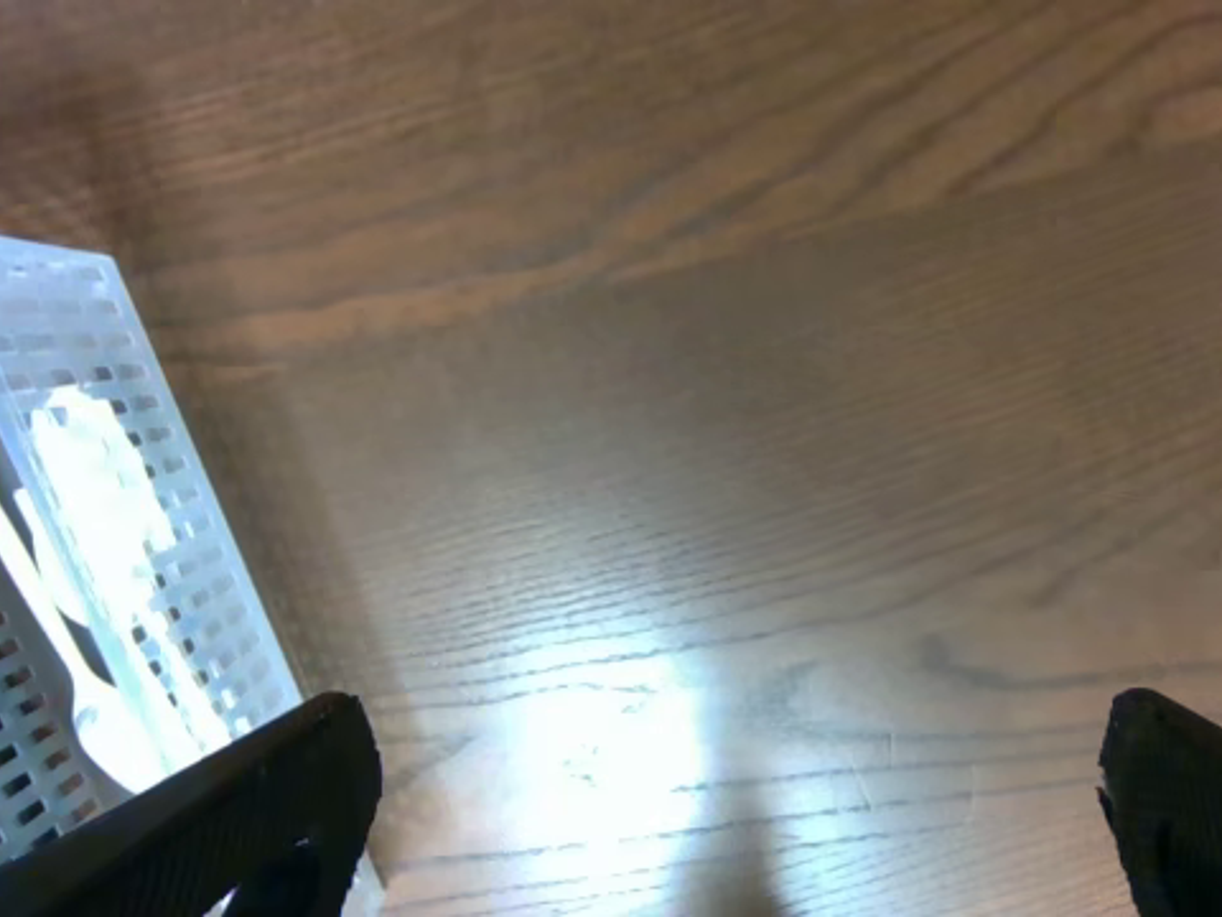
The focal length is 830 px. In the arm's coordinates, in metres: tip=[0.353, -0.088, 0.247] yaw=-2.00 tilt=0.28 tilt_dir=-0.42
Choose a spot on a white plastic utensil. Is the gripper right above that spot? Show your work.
White plastic utensil: at (110, 734)
Where the gripper would land: (728, 447)
Gap right in the picture ≈ -0.277 m
Gap up in the picture ≈ -0.132 m
Picture right, in the arm's axes = (cos(yaw), sin(yaw)) = (cos(-2.00), sin(-2.00)) = (-0.416, -0.909)
Picture up, in the arm's axes = (-sin(yaw), cos(yaw)) = (0.909, -0.416)
Move = gap right × picture right + gap up × picture up = -0.277 × (-0.416, -0.909) + (-0.132) × (0.909, -0.416) = (-0.005, 0.307) m
Target = tip + move = (0.353, -0.088) + (-0.005, 0.307) = (0.348, 0.219) m
Distance to move = √((-0.005)² + 0.307²) = 0.307 m
Lined up (within 0.02 m)? 0.307 ≥ 0.02, so no
